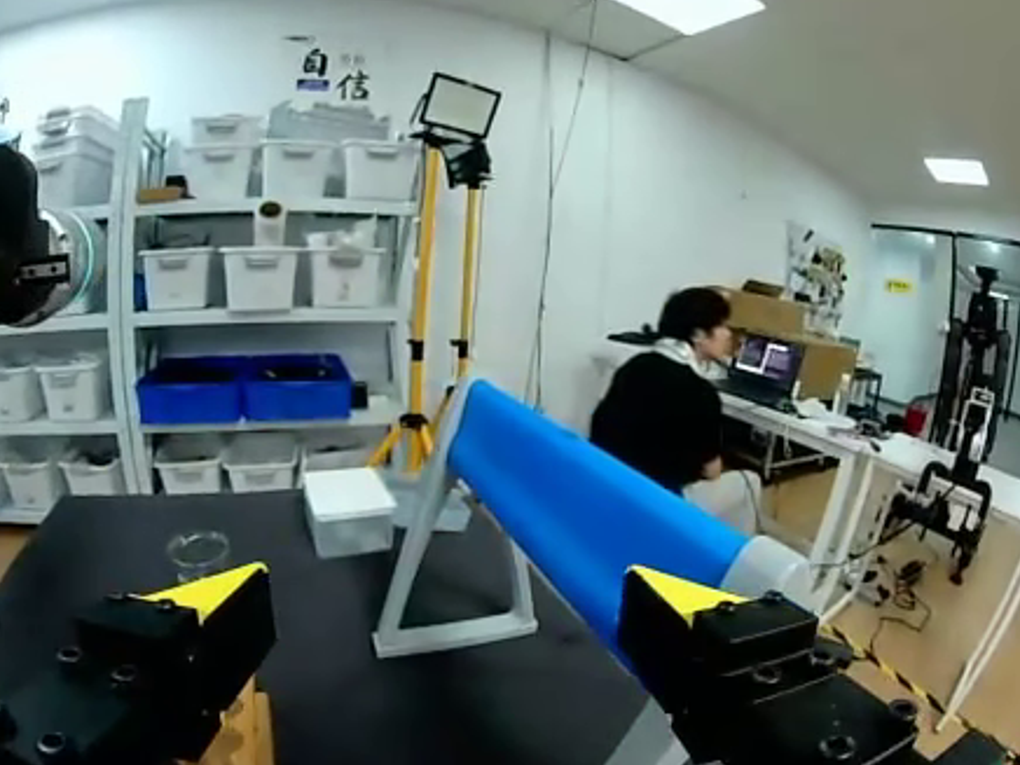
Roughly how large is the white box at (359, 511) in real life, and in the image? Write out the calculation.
Actual span ≈ 10.6 cm
Opposite edges: (308, 517), (394, 508)
Span in the image = √((394 - 308)² + (517 - 508)²) = 86 px
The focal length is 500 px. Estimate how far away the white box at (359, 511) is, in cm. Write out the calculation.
Distance from the camera = focal length × actual span / span in the image = 500 × 10.6 / 86 = 61.6 cm
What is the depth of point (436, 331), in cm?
245.8
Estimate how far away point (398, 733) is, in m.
0.330
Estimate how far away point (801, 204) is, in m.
3.246
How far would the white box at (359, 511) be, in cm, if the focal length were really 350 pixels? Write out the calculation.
Distance from the camera = focal length × actual span / span in the image = 350 × 10.6 / 86 = 43.1 cm
